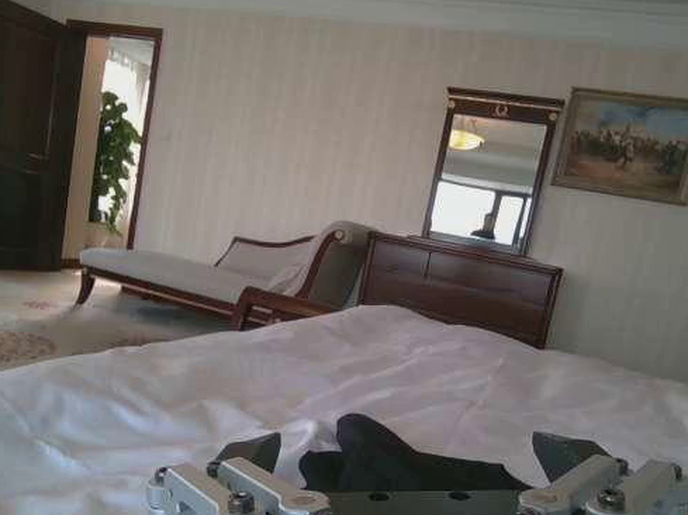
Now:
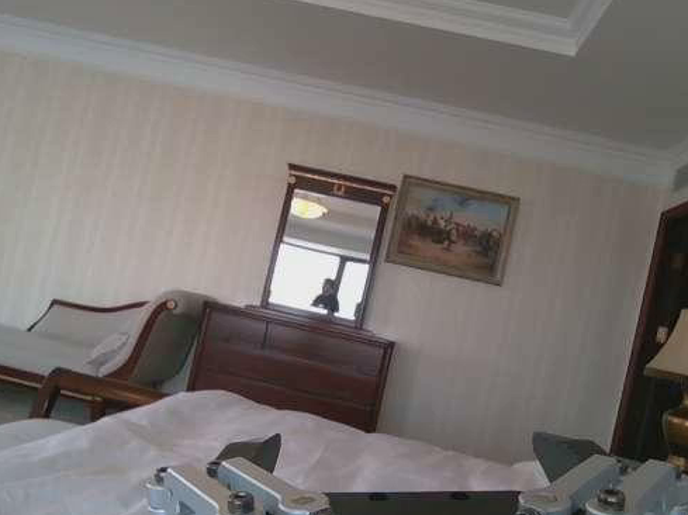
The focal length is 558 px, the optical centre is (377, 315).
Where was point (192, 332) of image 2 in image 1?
[358, 263]
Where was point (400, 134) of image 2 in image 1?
[568, 43]
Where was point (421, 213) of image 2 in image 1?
[592, 129]
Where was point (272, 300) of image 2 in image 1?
[433, 230]
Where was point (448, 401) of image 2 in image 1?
[620, 333]
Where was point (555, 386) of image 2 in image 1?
out of view
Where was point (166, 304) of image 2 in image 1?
[334, 234]
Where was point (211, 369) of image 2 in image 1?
[377, 298]
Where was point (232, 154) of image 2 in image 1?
[391, 84]
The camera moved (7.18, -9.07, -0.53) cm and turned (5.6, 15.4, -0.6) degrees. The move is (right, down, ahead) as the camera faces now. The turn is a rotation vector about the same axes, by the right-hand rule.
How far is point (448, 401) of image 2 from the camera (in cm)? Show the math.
Match in image 1: (620, 333)
Lens distortion: small
With the camera's turn undone = (620, 333) rotated by (-5.6, -15.4, 0.6) degrees = (457, 387)
Shift in y = 387 - 401 = -14 px
Pixels from centre = 387 - 315 = 72 px
Depth = (focal length × move down - pixels from centre × move ahead) / shift = (558 × (-9.07) - 72 × (-0.53)) / (-14) = (-5061.06 - (-38.16)) / (-14) = -5022.9 / (-14) = 358.8 cm
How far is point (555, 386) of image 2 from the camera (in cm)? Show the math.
Match in image 1: out of view, so can't triangulate
Depth ≈ 353.7 cm
